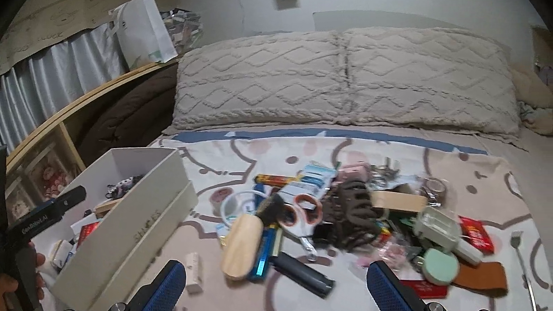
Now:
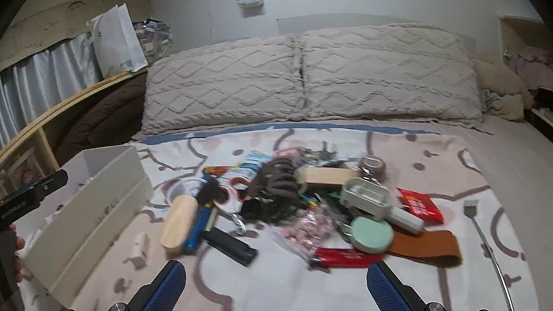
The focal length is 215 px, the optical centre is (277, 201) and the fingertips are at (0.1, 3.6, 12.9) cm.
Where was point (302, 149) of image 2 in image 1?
[368, 166]
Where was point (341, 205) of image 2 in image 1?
[415, 236]
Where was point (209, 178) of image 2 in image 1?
[269, 192]
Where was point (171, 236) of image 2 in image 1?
[236, 263]
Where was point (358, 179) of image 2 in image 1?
[429, 208]
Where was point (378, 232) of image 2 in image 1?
[447, 264]
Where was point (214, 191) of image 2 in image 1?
[279, 210]
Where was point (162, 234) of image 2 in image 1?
[224, 261]
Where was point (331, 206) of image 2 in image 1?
[403, 234]
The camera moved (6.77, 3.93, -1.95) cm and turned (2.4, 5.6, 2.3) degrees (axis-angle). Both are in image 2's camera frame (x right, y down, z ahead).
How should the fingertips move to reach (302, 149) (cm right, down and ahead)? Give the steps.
Match in image 1: (368, 166)
Lens distortion: too large to triangulate
Depth ~ 33.9 cm
Right of the camera ~ 4.1 cm
Down from the camera ~ -8.3 cm
Offset = (right, down, depth) - fingertips = (4.1, -8.3, 33.9) - (0.1, 3.6, 12.9) = (4.0, -11.9, 21.0) cm
Between the fingers? no
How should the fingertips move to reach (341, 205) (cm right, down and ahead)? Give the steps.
Match in image 1: (415, 236)
Lens distortion: too large to triangulate
Depth ~ 25.2 cm
Right of the camera ~ 7.8 cm
Down from the camera ~ 0.5 cm
Offset = (right, down, depth) - fingertips = (7.8, 0.5, 25.2) - (0.1, 3.6, 12.9) = (7.7, -3.1, 12.3) cm
Between the fingers? no
